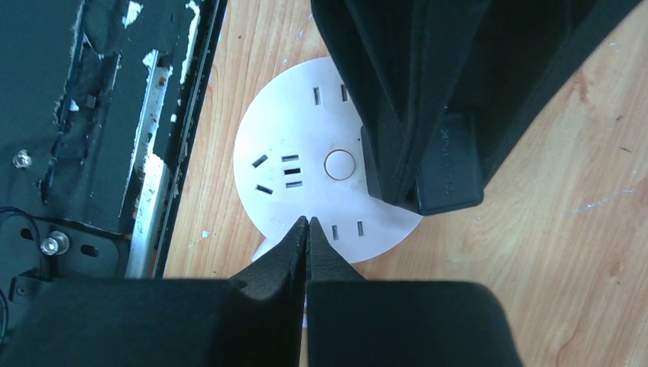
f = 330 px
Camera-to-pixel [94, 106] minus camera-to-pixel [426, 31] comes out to 12.0 centimetres.
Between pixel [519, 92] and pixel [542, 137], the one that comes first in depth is pixel [519, 92].
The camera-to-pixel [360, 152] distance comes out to 17.8 centimetres.
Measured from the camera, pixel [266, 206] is 18.1 centimetres away.
